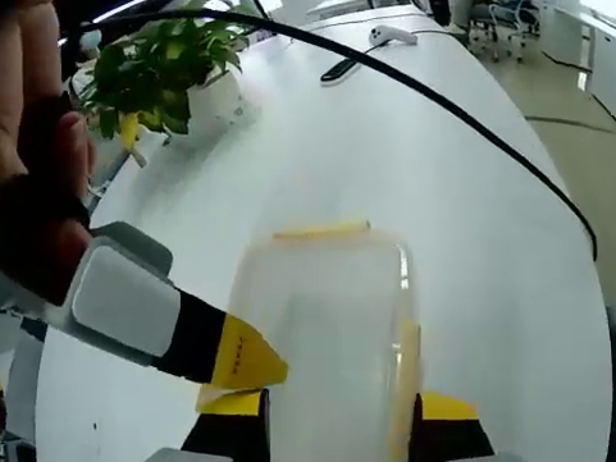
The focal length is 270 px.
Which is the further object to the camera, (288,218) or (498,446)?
(288,218)

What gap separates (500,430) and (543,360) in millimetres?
59

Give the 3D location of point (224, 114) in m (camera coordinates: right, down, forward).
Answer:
(-0.167, -0.231, 0.483)

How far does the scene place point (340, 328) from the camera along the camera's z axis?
0.20 m

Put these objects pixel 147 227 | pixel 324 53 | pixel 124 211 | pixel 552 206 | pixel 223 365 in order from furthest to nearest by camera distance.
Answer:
pixel 324 53
pixel 124 211
pixel 147 227
pixel 552 206
pixel 223 365

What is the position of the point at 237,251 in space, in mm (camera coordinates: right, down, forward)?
(-79, 21, 297)

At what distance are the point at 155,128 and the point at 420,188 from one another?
441 mm

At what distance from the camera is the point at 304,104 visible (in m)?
0.46

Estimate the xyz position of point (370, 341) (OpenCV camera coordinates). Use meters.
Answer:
(0.045, 0.081, 0.184)

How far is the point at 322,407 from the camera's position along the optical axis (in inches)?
6.61

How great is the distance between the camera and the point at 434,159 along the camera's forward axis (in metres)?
0.26

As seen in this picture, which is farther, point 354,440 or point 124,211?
point 124,211

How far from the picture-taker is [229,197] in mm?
369

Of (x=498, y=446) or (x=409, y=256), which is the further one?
(x=409, y=256)

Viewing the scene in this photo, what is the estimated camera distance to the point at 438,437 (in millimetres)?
55

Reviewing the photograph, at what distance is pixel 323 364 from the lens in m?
0.19

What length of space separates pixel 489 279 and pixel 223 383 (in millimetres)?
192

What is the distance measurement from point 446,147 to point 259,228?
0.756 feet

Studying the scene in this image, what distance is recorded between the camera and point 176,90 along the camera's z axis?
15.71 inches

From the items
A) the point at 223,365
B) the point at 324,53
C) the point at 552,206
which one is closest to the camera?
the point at 223,365

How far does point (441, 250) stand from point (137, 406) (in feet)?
1.25

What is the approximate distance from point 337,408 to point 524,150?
32.3 centimetres

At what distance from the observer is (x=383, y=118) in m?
0.34
